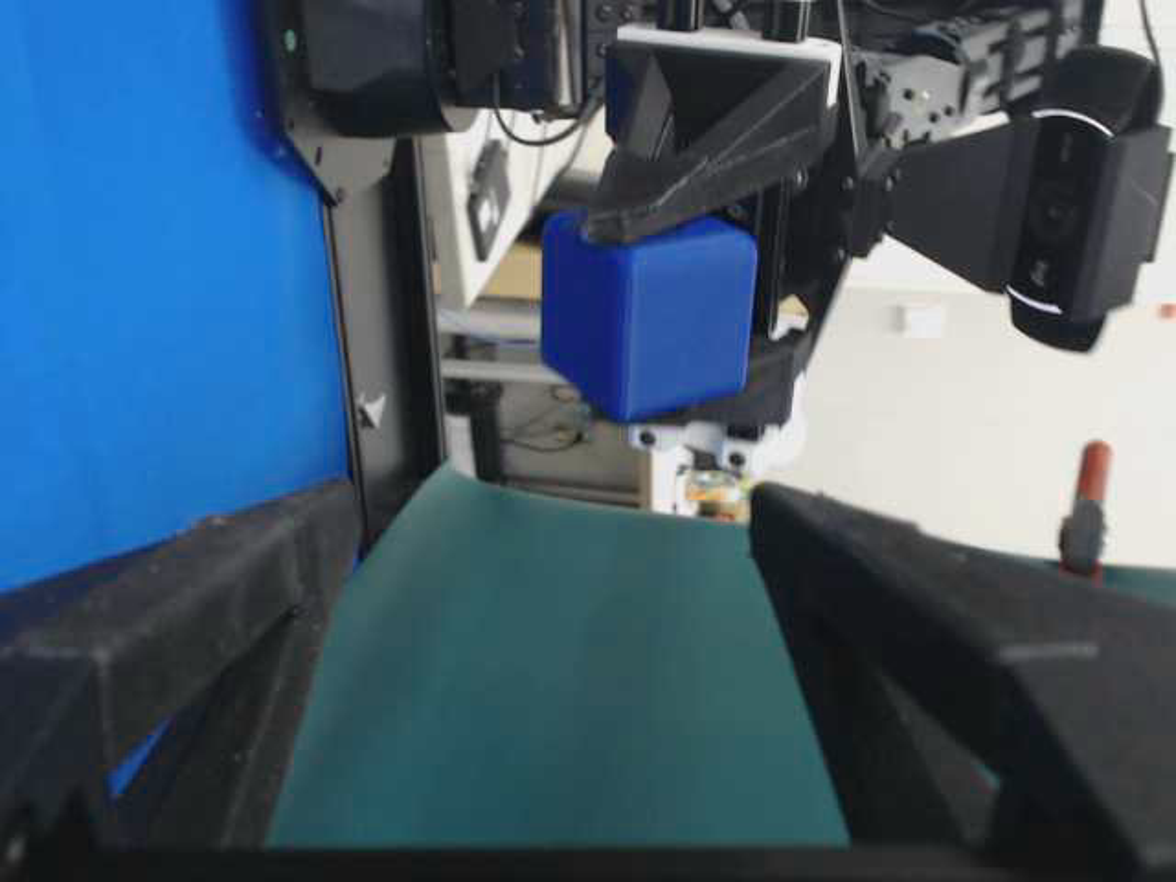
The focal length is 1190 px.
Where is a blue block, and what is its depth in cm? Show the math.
Location: (647, 320)
Edge pixels: (542, 316), (749, 322)
Apparent size = √((749 − 542)² + (322 − 316)²) = 207 px
Actual size ≈ 5.1 cm
Depth = focal length × actual size / apparent size = 1190 × 5.1 / 207 = 29.3 cm
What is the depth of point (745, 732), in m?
0.740
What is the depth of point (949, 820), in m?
0.115
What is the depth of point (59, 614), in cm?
9.9
